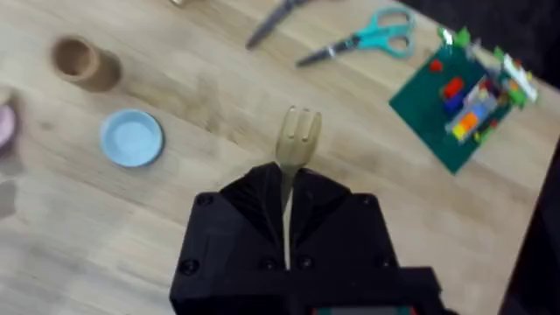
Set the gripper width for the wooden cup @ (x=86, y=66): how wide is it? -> 5.3 cm
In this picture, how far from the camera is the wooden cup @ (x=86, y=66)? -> 42.9 cm
